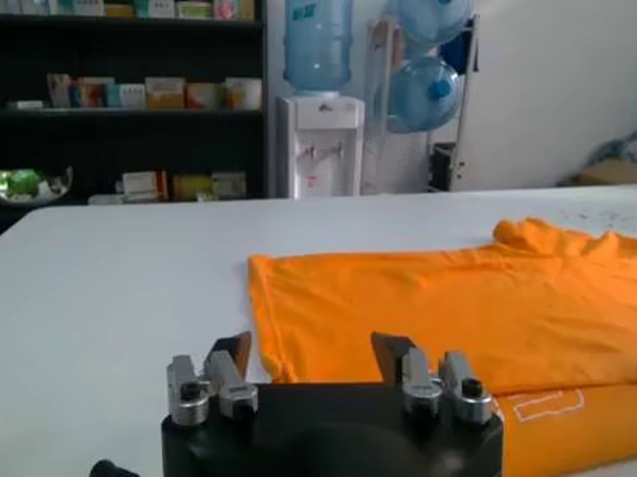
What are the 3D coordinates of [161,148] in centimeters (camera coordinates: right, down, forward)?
(-68.1, -39.0, 182.2)

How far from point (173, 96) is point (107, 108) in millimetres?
271

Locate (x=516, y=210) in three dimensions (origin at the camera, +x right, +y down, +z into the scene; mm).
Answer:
(322, -45, 713)

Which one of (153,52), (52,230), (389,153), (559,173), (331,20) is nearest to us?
(52,230)

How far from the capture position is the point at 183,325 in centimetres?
38.2

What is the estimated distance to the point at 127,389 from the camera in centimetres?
30.4

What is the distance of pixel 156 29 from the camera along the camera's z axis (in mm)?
1629

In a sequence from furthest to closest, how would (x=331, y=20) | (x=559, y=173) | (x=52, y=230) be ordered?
1. (x=559, y=173)
2. (x=331, y=20)
3. (x=52, y=230)

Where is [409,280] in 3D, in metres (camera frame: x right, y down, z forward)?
(0.099, 0.046, 0.475)

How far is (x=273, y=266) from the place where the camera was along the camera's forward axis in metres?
0.492

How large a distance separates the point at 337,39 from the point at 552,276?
1339mm

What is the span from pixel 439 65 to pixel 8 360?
1.690 meters

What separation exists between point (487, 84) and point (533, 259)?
1.799 meters

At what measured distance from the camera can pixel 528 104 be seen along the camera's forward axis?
2167 mm

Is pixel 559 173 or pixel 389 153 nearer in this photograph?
pixel 389 153

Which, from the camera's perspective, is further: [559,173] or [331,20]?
[559,173]

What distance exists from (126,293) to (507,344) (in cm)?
36.5

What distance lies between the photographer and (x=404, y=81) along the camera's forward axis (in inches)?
65.90

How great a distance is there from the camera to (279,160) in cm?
175.5

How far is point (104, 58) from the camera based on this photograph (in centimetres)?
167.2

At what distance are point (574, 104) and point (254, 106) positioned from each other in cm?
164.5

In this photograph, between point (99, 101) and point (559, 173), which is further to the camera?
point (559, 173)

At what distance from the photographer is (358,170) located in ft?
5.636
